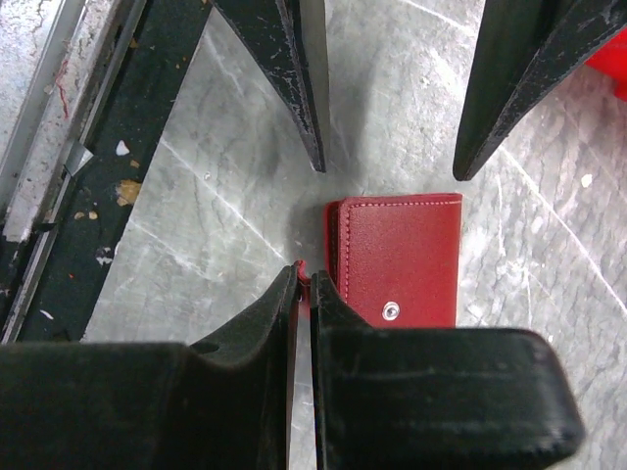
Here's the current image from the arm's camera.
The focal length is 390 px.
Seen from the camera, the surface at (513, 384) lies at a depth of 3 cm.
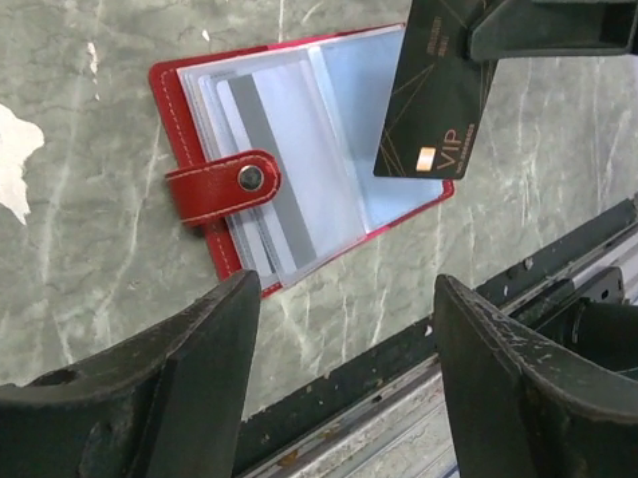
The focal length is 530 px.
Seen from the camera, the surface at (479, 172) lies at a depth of 34 cm.
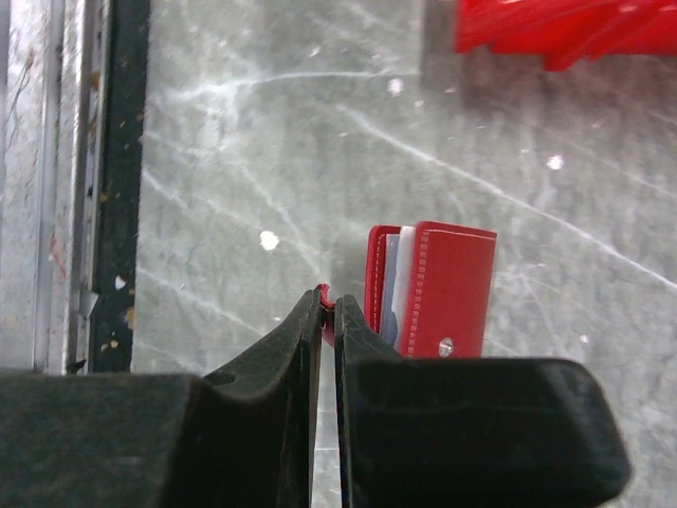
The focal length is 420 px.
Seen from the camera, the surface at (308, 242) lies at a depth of 23 cm.
